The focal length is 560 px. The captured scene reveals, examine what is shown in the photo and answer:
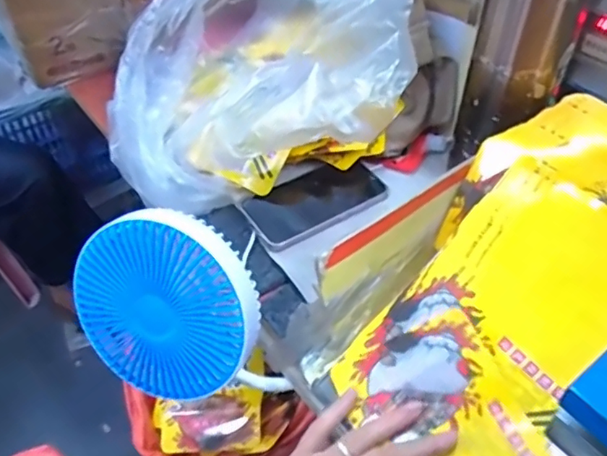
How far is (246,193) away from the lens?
605 mm

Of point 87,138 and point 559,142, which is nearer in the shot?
point 559,142

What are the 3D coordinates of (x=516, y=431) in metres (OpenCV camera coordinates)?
(0.152, 0.145, 0.407)

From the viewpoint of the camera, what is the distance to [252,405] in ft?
2.158

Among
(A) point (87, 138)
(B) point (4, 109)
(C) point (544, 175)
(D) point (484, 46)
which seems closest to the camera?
(C) point (544, 175)

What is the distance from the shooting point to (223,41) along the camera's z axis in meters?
0.622

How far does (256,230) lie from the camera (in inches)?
23.04

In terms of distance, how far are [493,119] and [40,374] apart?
1.412 metres

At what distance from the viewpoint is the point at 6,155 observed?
0.909 m

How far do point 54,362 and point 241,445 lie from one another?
1.091m

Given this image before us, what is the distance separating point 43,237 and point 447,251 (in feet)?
3.745

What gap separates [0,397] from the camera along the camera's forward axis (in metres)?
1.494

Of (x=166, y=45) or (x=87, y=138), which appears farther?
(x=87, y=138)

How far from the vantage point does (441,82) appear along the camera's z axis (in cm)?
66.2

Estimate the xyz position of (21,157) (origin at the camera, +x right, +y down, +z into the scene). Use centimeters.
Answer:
(-46.0, -11.6, 89.5)

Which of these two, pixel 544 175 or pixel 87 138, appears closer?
pixel 544 175

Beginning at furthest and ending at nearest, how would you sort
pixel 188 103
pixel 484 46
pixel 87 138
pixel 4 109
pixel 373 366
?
pixel 87 138 → pixel 4 109 → pixel 188 103 → pixel 484 46 → pixel 373 366

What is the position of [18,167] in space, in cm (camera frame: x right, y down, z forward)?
(-46.5, -9.9, 89.6)

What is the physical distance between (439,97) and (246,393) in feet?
1.393

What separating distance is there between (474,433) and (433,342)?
7.0 centimetres

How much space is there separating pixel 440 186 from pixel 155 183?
0.281 m

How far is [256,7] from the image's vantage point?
595 millimetres

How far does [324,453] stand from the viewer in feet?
1.316
